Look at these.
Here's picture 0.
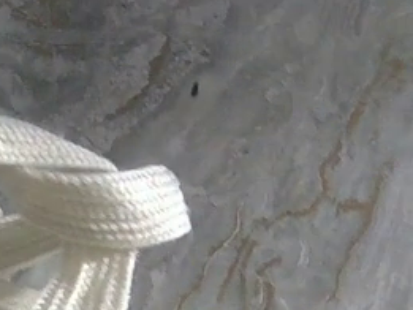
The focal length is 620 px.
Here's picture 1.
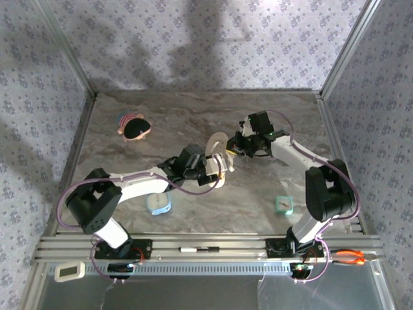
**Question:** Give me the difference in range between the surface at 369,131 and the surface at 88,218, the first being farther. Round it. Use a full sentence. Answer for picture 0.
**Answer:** Behind the surface at 88,218, at a greater camera distance, sits the surface at 369,131, by 0.10 m.

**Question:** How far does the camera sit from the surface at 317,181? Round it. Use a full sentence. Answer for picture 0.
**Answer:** The distance from the camera to the surface at 317,181 is 0.20 m.

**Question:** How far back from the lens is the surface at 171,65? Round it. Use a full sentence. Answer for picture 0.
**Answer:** The surface at 171,65 has a depth from the camera of 0.23 m.

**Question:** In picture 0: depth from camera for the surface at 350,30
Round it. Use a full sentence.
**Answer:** By my estimate, the surface at 350,30 is 0.23 m from the camera.

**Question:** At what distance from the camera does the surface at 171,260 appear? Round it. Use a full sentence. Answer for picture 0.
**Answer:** In camera coordinates, the surface at 171,260 has a depth of 0.20 m.

